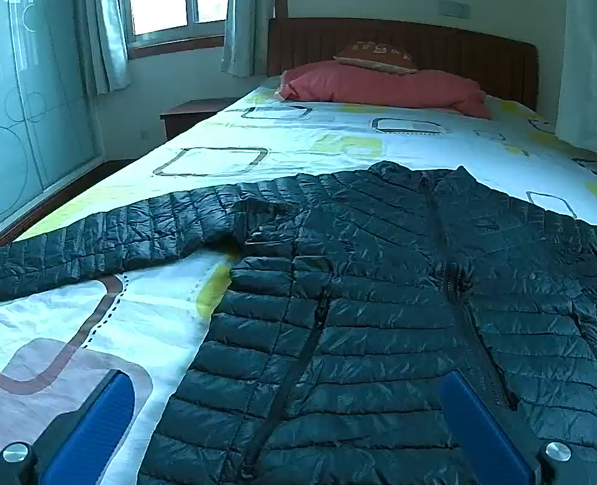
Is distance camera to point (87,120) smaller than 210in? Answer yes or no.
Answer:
Yes
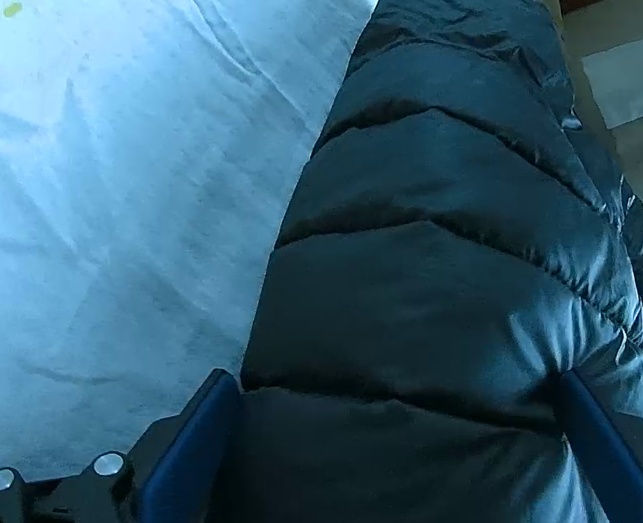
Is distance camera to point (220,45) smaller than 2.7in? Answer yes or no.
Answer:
No
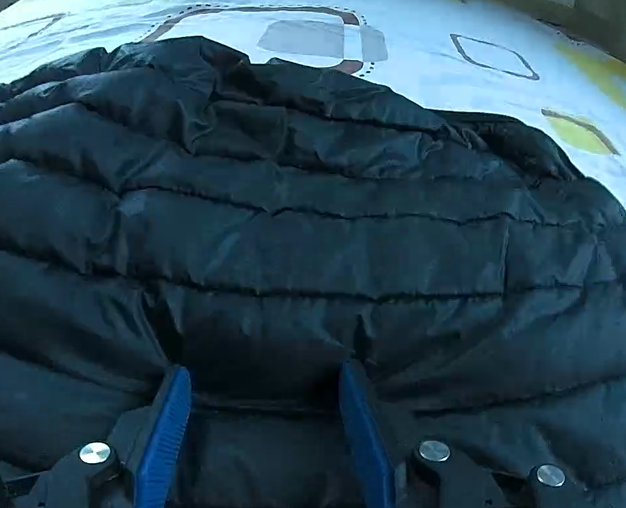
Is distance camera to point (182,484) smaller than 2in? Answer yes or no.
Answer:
No
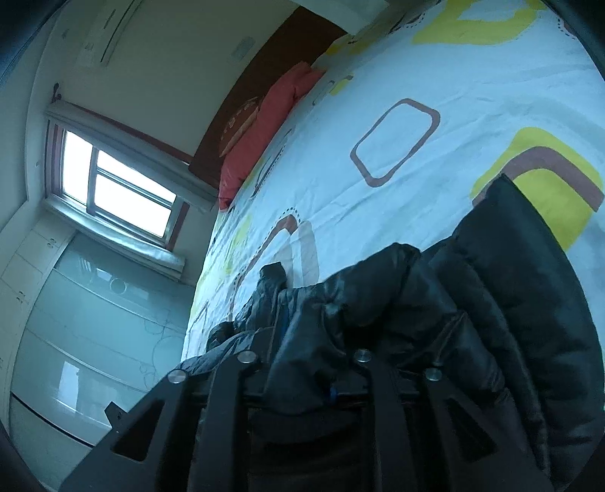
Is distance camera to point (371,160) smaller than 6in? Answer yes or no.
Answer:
No
